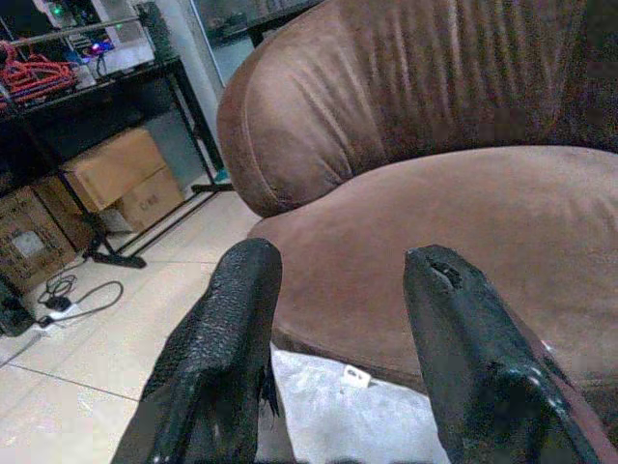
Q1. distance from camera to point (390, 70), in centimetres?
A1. 76.2 centimetres

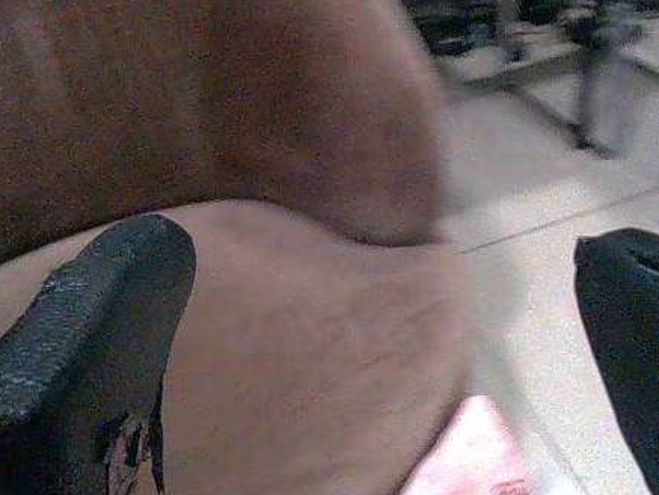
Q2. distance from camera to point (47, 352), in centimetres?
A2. 6.4 centimetres

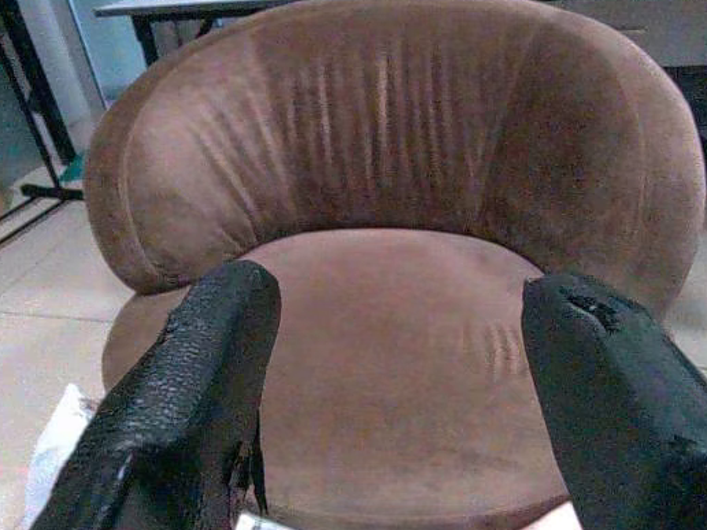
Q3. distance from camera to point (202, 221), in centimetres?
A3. 86.5 centimetres

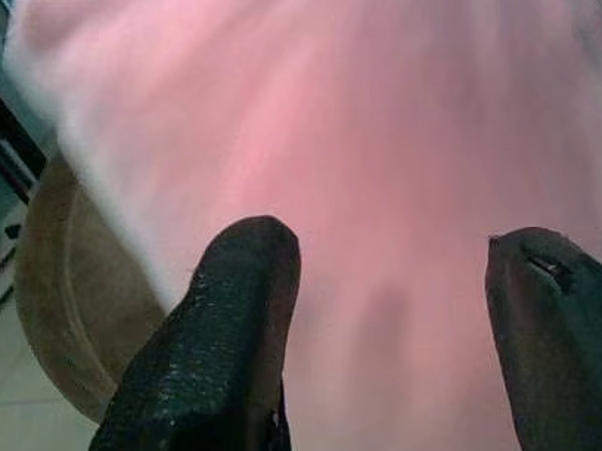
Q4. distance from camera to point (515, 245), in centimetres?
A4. 8.9 centimetres

